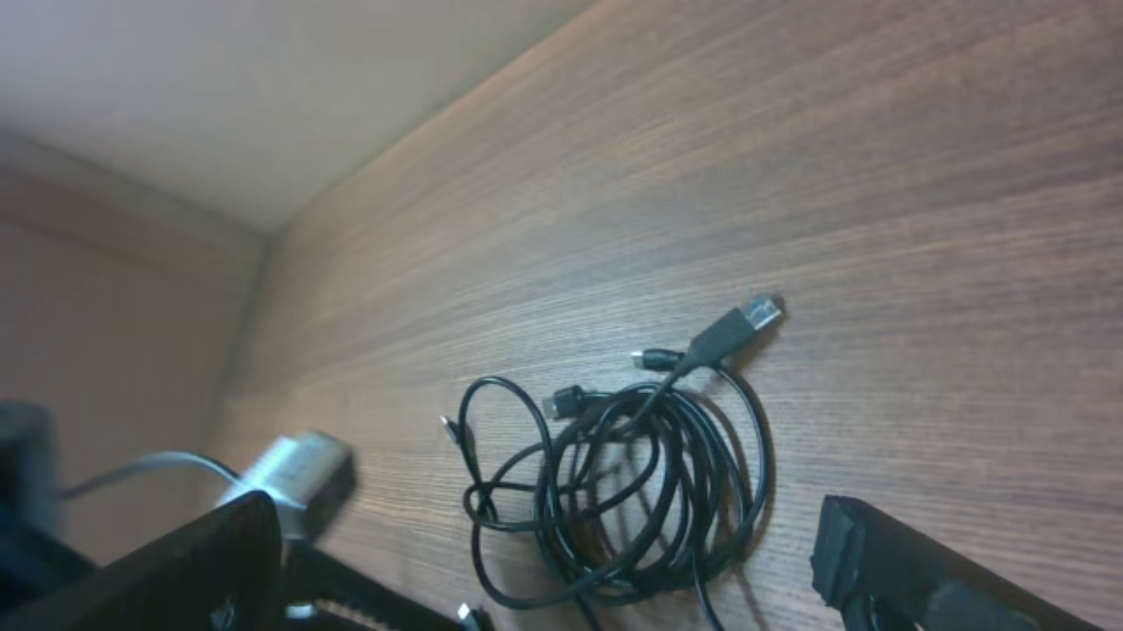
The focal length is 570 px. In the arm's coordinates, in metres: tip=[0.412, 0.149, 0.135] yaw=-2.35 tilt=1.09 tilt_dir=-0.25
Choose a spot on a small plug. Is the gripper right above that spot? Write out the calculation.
Small plug: at (564, 405)
Spot straight below the gripper: (862, 555)
Offset right in the picture ≈ -0.136 m
Offset up in the picture ≈ 0.079 m
Picture right, in the arm's axes = (cos(yaw), sin(yaw)) = (cos(-2.35), sin(-2.35)) = (-0.703, -0.711)
Picture up, in the arm's axes = (-sin(yaw), cos(yaw)) = (0.711, -0.703)
Move = offset right * picture right + offset up * picture up = -0.136 * (-0.703, -0.711) + 0.079 * (0.711, -0.703) = (0.152, 0.041) m
Goal = tip + move = (0.412, 0.149) + (0.152, 0.041) = (0.564, 0.190) m
Distance to move = sqrt(0.152^2 + 0.041^2) = 0.157 m
Lined up (within 0.02 m)? 0.157 >= 0.02, so no
